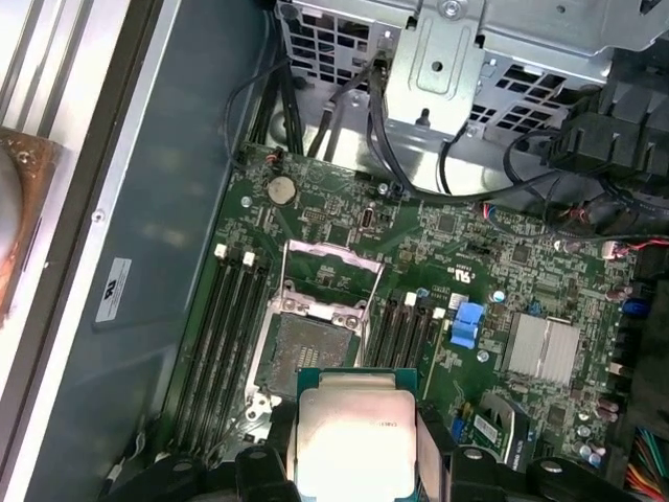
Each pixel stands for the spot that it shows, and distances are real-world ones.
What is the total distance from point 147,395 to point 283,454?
0.649 feet

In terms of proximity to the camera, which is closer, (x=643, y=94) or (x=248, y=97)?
(x=643, y=94)

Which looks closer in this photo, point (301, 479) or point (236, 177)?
point (301, 479)

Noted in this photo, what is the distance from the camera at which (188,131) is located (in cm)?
21.4

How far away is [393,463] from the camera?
0.147 metres

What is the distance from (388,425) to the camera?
14.8 cm

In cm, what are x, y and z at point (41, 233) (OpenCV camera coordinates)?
(-23.0, -1.7, 32.4)

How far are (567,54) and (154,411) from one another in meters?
0.346

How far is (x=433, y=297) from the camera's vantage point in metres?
0.300

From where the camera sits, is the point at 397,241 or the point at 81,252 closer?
the point at 81,252

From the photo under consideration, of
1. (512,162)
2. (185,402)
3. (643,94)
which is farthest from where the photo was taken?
(512,162)

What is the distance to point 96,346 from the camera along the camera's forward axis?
0.187 meters

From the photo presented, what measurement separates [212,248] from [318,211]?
0.267 ft

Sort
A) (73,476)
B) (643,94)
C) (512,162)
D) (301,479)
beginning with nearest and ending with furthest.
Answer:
(301,479), (73,476), (643,94), (512,162)

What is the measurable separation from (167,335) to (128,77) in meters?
0.171

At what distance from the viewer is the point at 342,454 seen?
147mm

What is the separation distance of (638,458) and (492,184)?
20.9 cm

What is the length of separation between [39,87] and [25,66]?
22 mm

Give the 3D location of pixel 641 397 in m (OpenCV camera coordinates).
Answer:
(0.203, 0.093, 0.269)

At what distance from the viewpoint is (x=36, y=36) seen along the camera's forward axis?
0.340 meters

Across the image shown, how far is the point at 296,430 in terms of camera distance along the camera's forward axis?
145 millimetres

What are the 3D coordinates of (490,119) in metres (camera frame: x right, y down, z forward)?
(0.118, -0.101, 0.307)

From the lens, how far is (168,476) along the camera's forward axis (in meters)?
0.100
